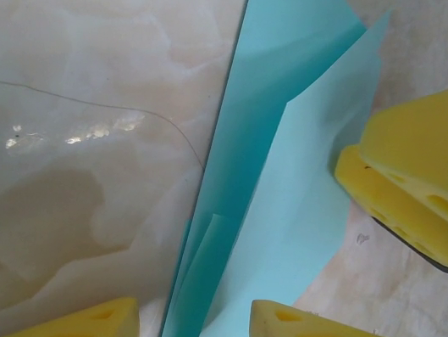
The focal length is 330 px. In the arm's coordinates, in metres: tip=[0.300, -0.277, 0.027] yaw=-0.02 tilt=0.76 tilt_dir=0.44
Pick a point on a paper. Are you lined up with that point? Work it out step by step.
Paper: pixel (298, 29)
Going straight down, the gripper lands at: (169, 299)
Gap right in the image ≈ 0.057 m
Gap up in the image ≈ 0.090 m
Image right, in the arm's axes = (cos(yaw), sin(yaw)) = (cos(-0.02), sin(-0.02)) = (1.000, -0.020)
Image up, in the arm's axes = (-sin(yaw), cos(yaw)) = (0.020, 1.000)
Move = gap right · image right + gap up · image up = 0.057 · (1.000, -0.020) + 0.090 · (0.020, 1.000) = (0.059, 0.089) m
Target = tip + move = (0.300, -0.277) + (0.059, 0.089) = (0.359, -0.188) m
Distance to move = √(0.059² + 0.089²) = 0.107 m
Lined up (within 0.02 m)? 0.107 ≥ 0.02, so no
